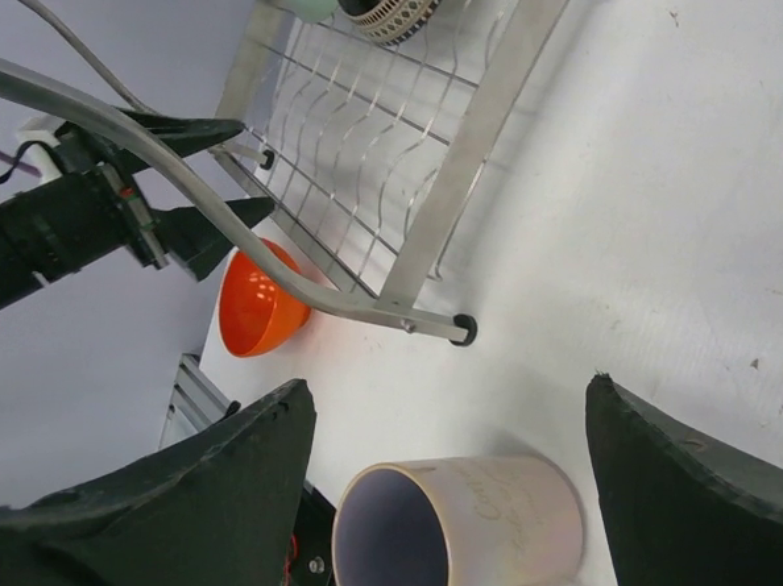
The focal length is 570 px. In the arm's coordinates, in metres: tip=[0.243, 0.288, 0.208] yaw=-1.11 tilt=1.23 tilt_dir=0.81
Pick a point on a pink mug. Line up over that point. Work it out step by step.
Pink mug: pixel (458, 530)
Where the gripper would land: (716, 412)
Offset right in the image ≈ -0.076 m
Offset up in the image ≈ -0.052 m
Image right, in the arm's axes = (cos(yaw), sin(yaw)) = (cos(-1.11), sin(-1.11)) = (0.445, -0.896)
Image up, in the arm's axes = (-sin(yaw), cos(yaw)) = (0.896, 0.445)
Move = offset right × image right + offset up × image up = -0.076 × (0.445, -0.896) + (-0.052) × (0.896, 0.445) = (-0.080, 0.045) m
Goal = tip + move = (0.243, 0.288) + (-0.080, 0.045) = (0.163, 0.333) m
Length of the move = √((-0.080)² + 0.045²) = 0.092 m
Lined up before the move (within 0.02 m)? 0.092 ≥ 0.02, so no
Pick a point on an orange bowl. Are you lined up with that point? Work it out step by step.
Orange bowl: pixel (264, 315)
Where the gripper would land: (716, 412)
Offset right in the image ≈ -0.403 m
Offset up in the image ≈ 0.105 m
Image right, in the arm's axes = (cos(yaw), sin(yaw)) = (cos(-1.11), sin(-1.11)) = (0.445, -0.896)
Image up, in the arm's axes = (-sin(yaw), cos(yaw)) = (0.896, 0.445)
Move = offset right × image right + offset up × image up = -0.403 × (0.445, -0.896) + 0.105 × (0.896, 0.445) = (-0.085, 0.408) m
Goal = tip + move = (0.243, 0.288) + (-0.085, 0.408) = (0.158, 0.696) m
Length of the move = √((-0.085)² + 0.408²) = 0.417 m
Lined up (within 0.02 m)? 0.417 ≥ 0.02, so no
